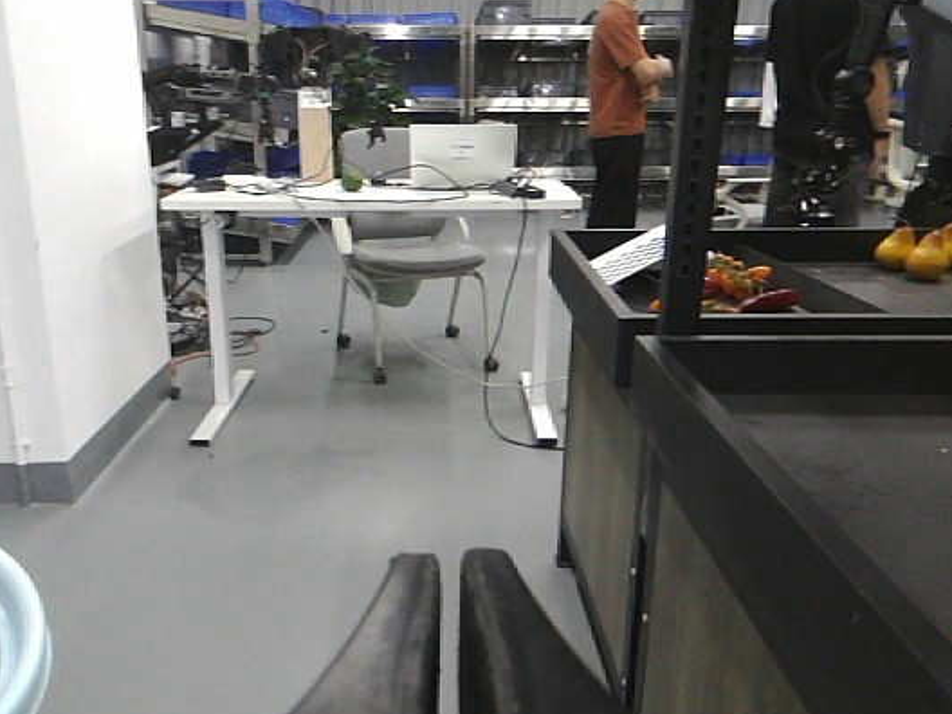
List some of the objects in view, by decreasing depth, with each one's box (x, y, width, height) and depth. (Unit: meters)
- white laptop: [409, 123, 108, 66], 2.643 m
- yellow pear: [874, 225, 42, 45], 1.809 m
- yellow pear: [905, 229, 43, 52], 1.703 m
- red chili pepper: [737, 288, 64, 26], 1.508 m

